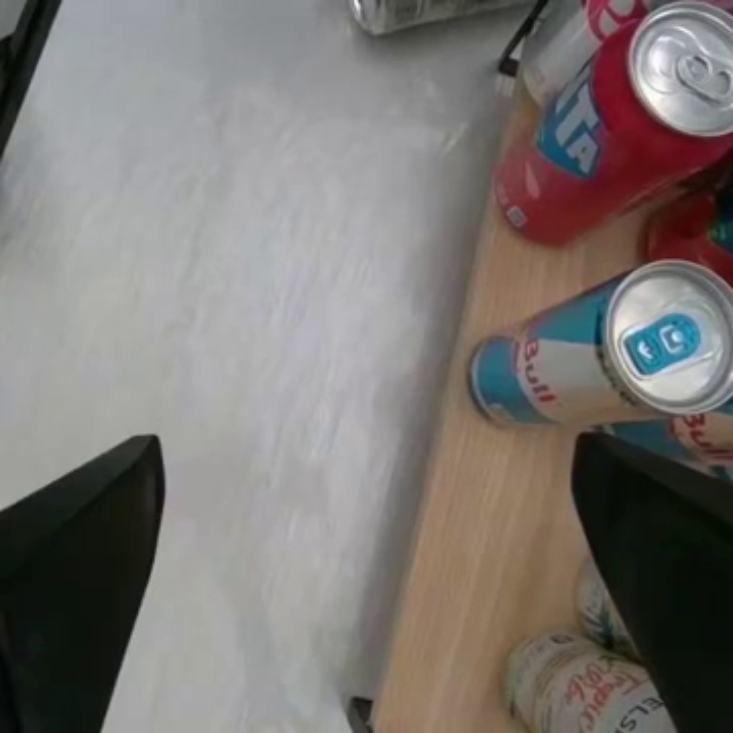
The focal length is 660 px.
In a coordinate system for this image where y increases upward, would the white can located at 579,691 get a higher y value than the blue Red Bull can located at 632,355?
no
Suppose the image is mirrored across its vertical midline. Is the blue Red Bull can located at 632,355 then right or left of centre?
left
With the picture turned half a revolution, where would the white can located at 579,691 lie relative to the gripper, left or right?
left
